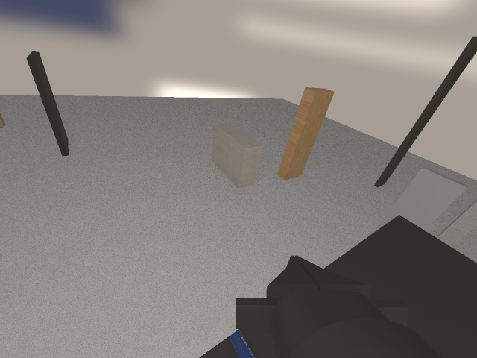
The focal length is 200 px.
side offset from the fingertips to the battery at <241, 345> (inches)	left 1.6
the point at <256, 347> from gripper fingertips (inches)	9.8
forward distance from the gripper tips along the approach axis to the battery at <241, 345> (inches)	4.7
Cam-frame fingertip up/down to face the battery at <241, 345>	down
